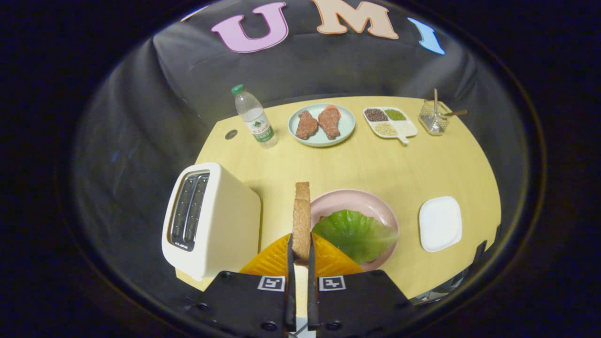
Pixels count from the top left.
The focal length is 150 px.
[request] Find the depth of the divided dish at 389,122. I need it in centimetres. Round it.
[reply] 42 centimetres
[request] Find the depth of the leafy greens at 354,232. I need it in centimetres. Round it.
[reply] 26 centimetres
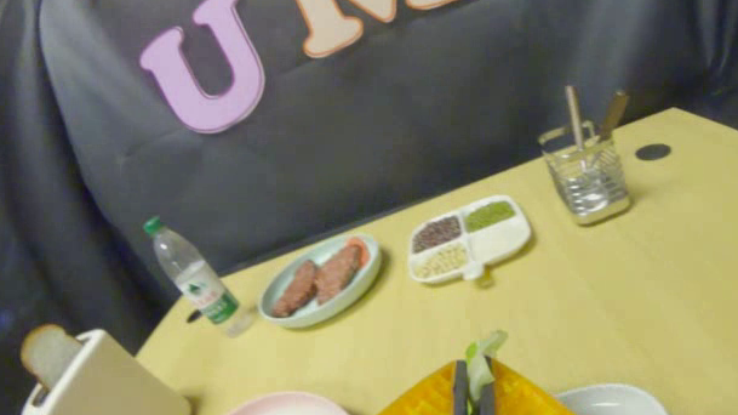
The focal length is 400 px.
[request] Find the depth of the spot at 218,109. I need it in centimetres. Round it.
[reply] 82 centimetres
[request] Find the depth of the spot at 371,297. I need it in centimetres. Round it.
[reply] 51 centimetres
